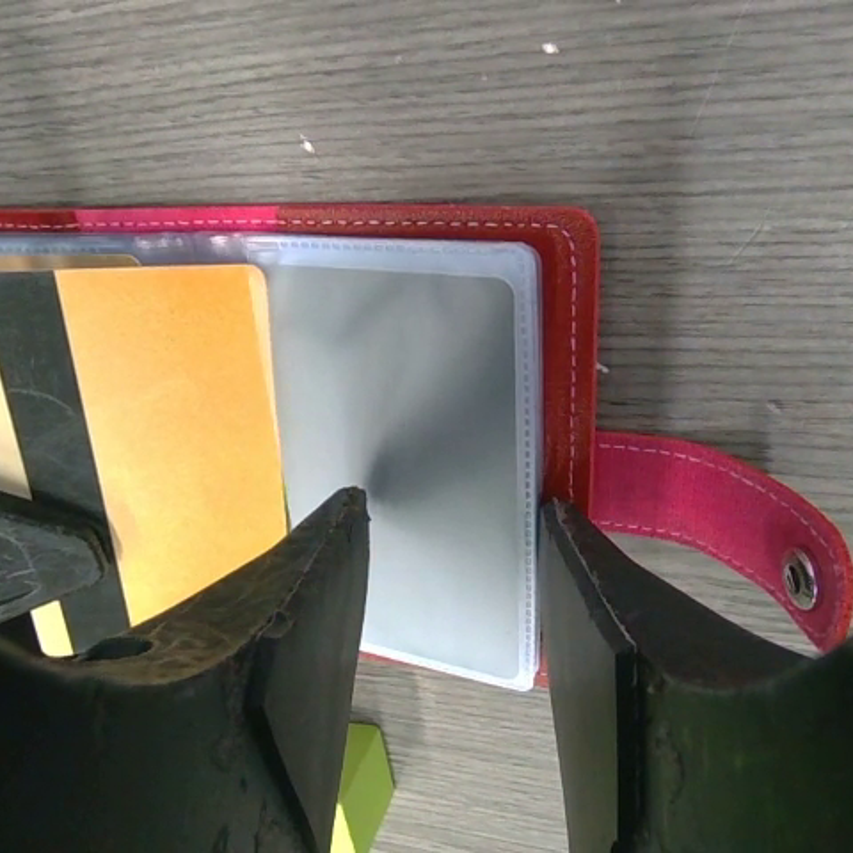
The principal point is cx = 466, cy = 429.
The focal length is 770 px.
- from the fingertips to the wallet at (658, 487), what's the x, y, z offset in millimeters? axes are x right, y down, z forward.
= (39, -6, -7)
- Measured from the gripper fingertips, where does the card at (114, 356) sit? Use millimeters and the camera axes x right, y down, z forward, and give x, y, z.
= (-64, -31, -4)
